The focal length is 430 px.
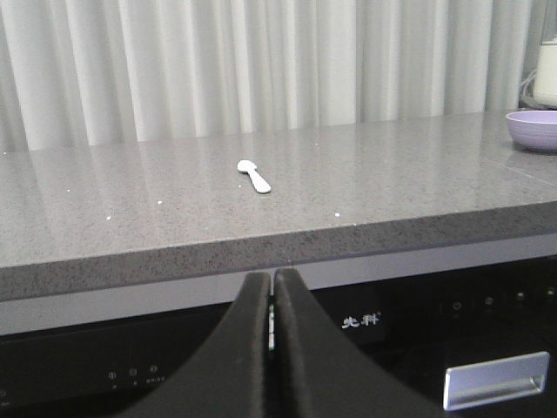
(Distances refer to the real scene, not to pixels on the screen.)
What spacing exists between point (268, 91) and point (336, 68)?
182 millimetres

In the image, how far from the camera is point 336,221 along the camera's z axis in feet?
1.681

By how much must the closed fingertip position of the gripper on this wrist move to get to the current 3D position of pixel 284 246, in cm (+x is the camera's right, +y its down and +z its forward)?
(1.7, 3.4, 37.5)

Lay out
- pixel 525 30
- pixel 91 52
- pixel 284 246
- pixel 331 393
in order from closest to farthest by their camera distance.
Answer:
pixel 331 393, pixel 284 246, pixel 91 52, pixel 525 30

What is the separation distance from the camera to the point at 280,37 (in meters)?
1.062

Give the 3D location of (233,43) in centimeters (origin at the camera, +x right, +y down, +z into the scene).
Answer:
(-8.6, -35.4, 104.6)

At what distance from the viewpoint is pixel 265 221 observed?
0.526 metres

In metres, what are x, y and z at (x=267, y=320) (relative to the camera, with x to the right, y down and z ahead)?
(0.000, 0.029, 0.098)

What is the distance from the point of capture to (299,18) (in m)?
1.039

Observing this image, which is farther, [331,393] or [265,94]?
[265,94]

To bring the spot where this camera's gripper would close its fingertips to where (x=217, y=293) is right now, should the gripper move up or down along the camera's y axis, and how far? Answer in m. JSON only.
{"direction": "down", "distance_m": 0.093}

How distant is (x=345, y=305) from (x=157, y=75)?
76.0 cm

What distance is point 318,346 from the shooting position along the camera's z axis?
79mm

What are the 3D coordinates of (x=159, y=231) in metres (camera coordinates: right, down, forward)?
(-0.132, 0.049, 0.518)

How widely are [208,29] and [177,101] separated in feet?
0.622

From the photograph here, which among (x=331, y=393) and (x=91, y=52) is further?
(x=91, y=52)

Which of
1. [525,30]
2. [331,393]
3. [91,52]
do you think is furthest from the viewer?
[525,30]

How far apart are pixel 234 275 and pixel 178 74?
69.3cm

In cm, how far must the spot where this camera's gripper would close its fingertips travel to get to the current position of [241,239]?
36.8

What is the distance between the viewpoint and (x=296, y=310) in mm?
92

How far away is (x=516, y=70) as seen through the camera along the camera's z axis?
3.825ft

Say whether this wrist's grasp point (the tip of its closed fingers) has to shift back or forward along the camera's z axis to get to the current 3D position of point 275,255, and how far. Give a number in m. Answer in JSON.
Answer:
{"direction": "forward", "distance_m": 0.376}

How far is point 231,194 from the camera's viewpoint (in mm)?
628

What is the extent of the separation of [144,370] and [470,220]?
1.423 ft

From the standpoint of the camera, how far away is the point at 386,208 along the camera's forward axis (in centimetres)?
54.3

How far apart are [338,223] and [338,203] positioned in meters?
0.069

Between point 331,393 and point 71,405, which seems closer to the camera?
point 331,393
